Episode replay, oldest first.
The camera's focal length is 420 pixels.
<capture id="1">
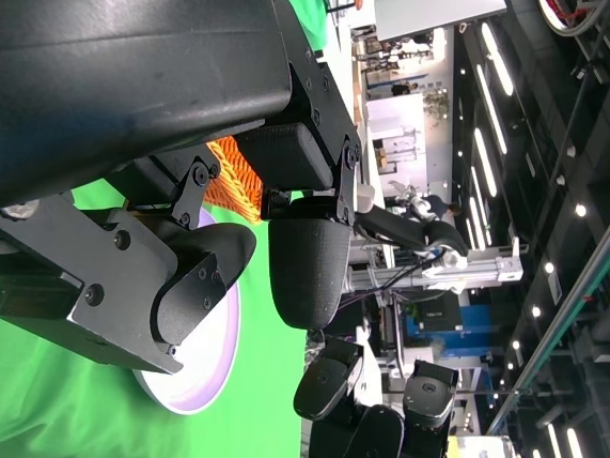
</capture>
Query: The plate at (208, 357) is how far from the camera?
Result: ~43 centimetres
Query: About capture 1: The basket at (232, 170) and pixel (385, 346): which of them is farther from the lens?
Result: pixel (385, 346)
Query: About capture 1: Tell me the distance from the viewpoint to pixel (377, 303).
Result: ~322 centimetres
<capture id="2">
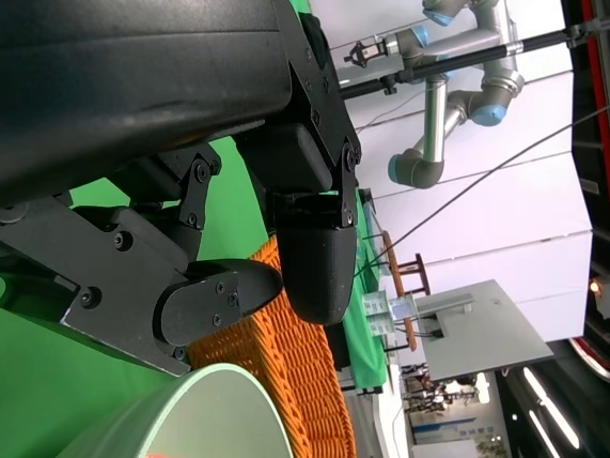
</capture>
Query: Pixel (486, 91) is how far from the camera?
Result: ~156 centimetres
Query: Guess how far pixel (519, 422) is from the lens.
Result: ~507 centimetres
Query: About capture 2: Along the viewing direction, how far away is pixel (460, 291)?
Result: ~160 centimetres
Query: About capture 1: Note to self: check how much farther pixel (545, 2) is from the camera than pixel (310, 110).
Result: ~457 centimetres
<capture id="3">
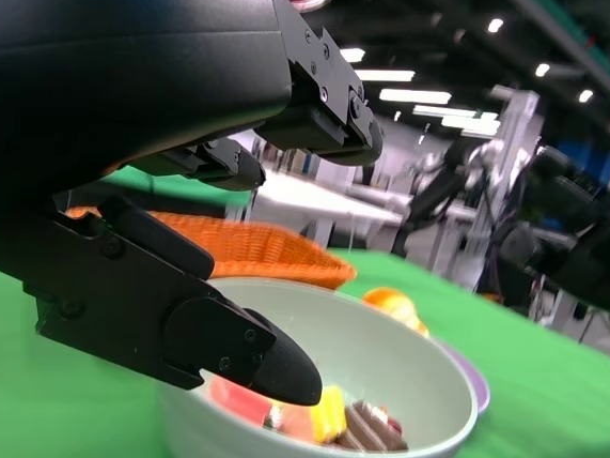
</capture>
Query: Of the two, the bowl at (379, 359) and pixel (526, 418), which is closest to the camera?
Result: the bowl at (379, 359)
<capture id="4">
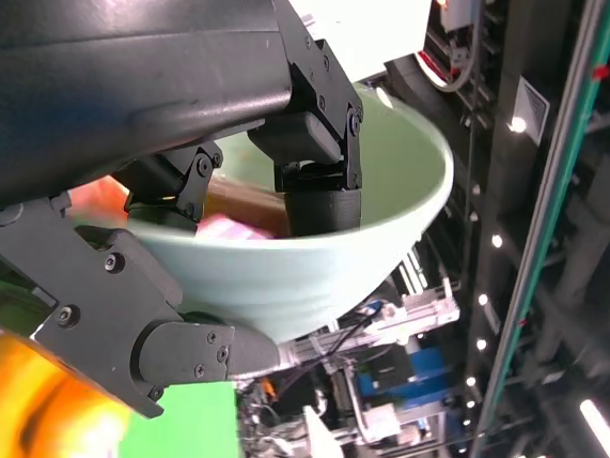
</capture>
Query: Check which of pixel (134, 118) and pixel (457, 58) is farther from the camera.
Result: pixel (457, 58)
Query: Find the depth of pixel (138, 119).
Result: ~6 centimetres
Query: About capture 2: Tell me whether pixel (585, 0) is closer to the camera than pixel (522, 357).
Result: no
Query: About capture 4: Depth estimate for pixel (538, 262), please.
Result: ~425 centimetres
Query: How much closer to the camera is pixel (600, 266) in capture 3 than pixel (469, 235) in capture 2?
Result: 171 centimetres
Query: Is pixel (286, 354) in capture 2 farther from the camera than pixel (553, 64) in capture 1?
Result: no
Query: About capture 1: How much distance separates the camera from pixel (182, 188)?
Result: ~13 centimetres
